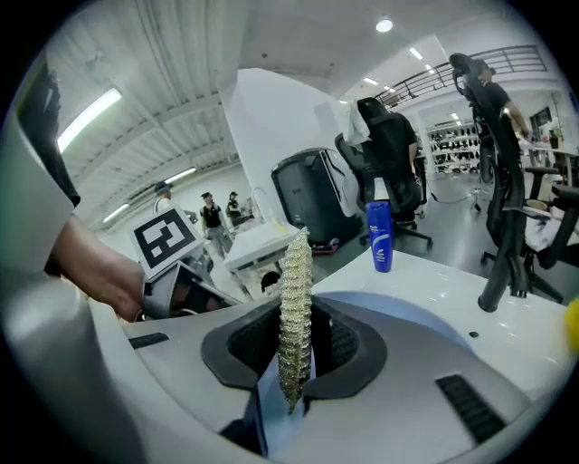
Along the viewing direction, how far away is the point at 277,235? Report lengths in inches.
33.1 in

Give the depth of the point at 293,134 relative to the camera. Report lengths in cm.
164.1 cm

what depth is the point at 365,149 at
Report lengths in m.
0.762 m

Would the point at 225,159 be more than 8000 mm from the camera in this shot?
no

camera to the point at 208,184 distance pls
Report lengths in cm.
342.9 cm

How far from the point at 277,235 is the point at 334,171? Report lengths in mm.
928 mm

